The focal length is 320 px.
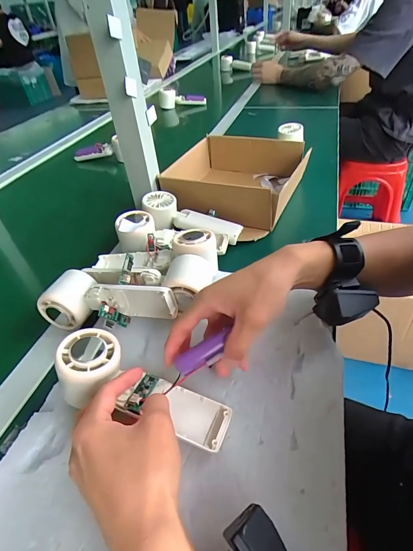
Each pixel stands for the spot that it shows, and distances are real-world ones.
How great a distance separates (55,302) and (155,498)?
0.812ft

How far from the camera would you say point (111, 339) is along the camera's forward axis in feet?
1.01

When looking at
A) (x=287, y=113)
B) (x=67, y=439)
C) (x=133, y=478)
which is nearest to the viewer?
(x=133, y=478)

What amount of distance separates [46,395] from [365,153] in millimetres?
1499

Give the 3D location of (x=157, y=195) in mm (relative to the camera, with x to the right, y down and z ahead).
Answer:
(-79, -129, 523)

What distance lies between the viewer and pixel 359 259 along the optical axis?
0.32 meters

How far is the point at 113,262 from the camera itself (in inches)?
17.95

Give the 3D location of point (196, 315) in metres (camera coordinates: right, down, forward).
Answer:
(-0.009, 0.037, 0.298)

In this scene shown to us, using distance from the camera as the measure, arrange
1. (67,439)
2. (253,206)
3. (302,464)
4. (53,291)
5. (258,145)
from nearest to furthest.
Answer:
(302,464) → (67,439) → (53,291) → (253,206) → (258,145)

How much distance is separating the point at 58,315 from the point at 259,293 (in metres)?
0.25

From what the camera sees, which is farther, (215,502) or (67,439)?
(67,439)

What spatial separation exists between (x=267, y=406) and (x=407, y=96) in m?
1.28

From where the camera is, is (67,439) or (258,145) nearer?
(67,439)

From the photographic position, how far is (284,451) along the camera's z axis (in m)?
0.27

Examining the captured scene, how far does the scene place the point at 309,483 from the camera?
9.84 inches

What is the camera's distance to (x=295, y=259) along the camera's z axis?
0.29m

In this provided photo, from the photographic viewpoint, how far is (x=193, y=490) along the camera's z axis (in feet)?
0.84

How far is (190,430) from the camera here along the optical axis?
0.951ft

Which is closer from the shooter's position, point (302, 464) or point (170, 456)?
point (170, 456)

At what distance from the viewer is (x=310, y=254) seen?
30.3 cm

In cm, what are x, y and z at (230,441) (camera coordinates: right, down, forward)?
(2.0, 14.3, 27.9)

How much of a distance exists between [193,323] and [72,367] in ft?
0.37

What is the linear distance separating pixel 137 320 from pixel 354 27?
9.125ft
